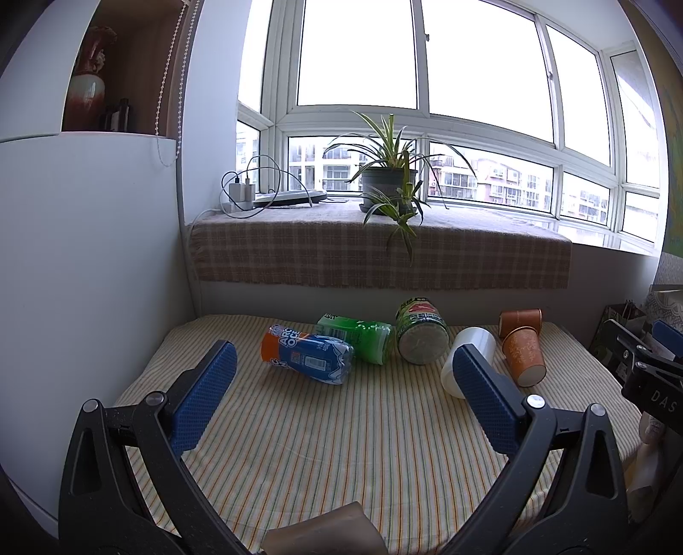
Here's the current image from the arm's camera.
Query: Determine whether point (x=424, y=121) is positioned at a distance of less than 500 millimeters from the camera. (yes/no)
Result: No.
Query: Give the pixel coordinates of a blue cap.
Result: Not in the image.
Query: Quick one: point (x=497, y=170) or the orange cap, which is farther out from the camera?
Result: Point (x=497, y=170).
